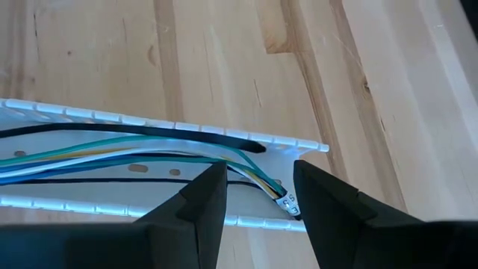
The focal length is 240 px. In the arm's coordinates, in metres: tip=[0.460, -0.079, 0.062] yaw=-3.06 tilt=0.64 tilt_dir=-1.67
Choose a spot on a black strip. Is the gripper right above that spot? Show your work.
Black strip: pixel (108, 179)
Going straight down, the gripper lands at: (240, 185)
Error right in the picture ≈ -0.088 m
Error up in the picture ≈ 0.003 m
Picture right, in the arm's axes = (cos(yaw), sin(yaw)) = (cos(-3.06), sin(-3.06)) = (-0.997, -0.082)
Picture up, in the arm's axes = (-sin(yaw), cos(yaw)) = (0.082, -0.997)
Move = error right × picture right + error up × picture up = -0.088 × (-0.997, -0.082) + 0.003 × (0.082, -0.997) = (0.088, 0.004) m
New position = tip + move = (0.460, -0.079) + (0.088, 0.004) = (0.548, -0.075) m
Length of the move = √(0.088² + 0.004²) = 0.088 m
Lined up (within 0.02 m)? 0.088 ≥ 0.02, so no
